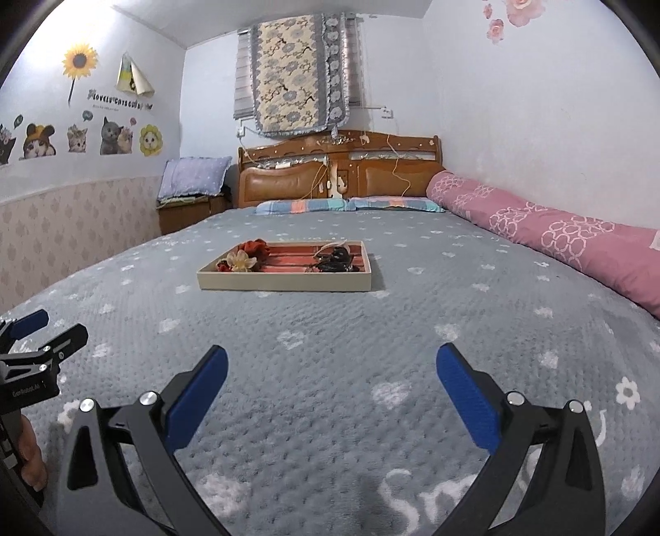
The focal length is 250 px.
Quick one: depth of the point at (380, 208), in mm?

Approximately 1637 millimeters.

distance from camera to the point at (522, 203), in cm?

The point at (522, 203) sits about 88 centimeters away.

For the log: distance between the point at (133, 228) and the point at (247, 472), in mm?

2164 millimeters

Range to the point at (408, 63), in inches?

It's about 67 inches away.

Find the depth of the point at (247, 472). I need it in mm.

I'd estimate 128 millimeters.

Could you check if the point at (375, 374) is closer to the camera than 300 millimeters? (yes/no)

Yes.

